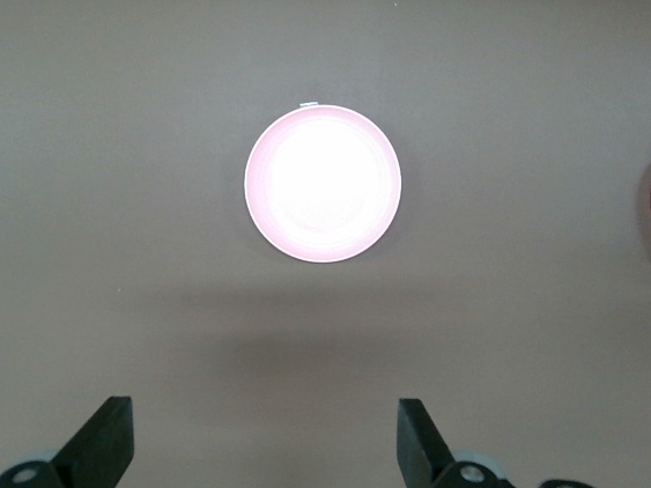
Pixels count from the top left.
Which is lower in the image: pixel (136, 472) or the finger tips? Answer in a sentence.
Pixel (136, 472) is lower in the image.

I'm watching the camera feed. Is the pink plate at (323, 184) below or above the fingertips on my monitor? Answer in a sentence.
In the picture, the pink plate at (323, 184) is above the fingertips.

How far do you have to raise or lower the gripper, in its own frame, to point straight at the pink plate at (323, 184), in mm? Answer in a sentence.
The gripper's vertical error to the pink plate at (323, 184), expressed in its own frame, is 95 millimeters up.

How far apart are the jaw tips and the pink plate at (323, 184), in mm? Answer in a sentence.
The straight-line distance between the gripper tips and the pink plate at (323, 184) is 445 millimeters.

